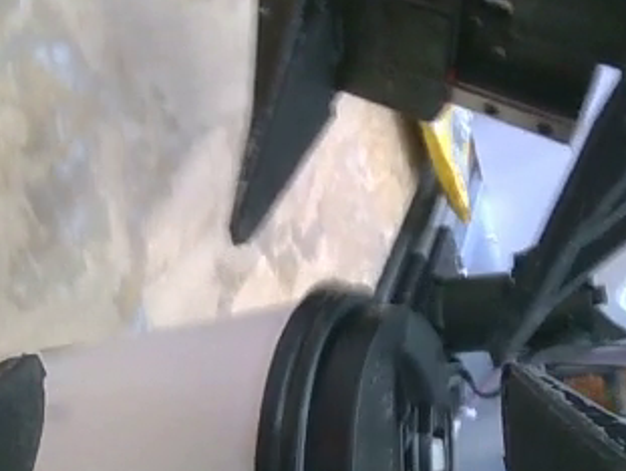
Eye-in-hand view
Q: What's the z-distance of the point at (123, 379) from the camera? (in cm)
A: 18.8
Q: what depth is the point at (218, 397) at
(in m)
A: 0.169
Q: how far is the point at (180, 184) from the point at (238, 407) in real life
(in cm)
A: 18.9
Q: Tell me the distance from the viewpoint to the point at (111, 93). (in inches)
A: 11.9
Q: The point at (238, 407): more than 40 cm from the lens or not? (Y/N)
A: N
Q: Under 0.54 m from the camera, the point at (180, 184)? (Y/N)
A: Y
